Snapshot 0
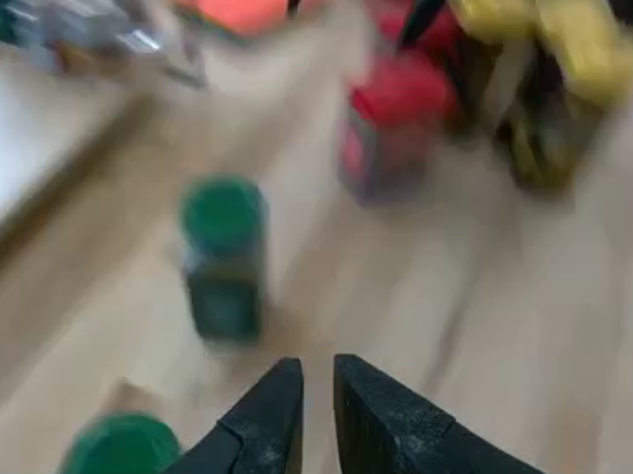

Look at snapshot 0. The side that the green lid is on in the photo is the left.
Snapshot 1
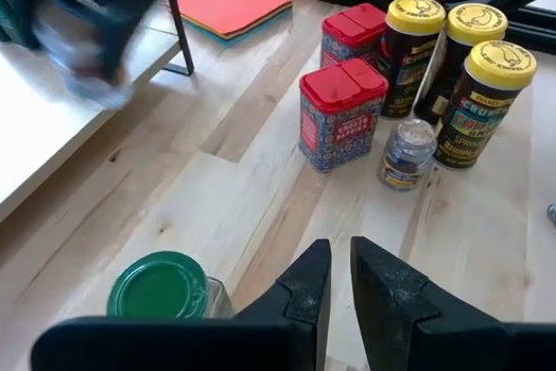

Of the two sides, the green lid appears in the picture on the left.
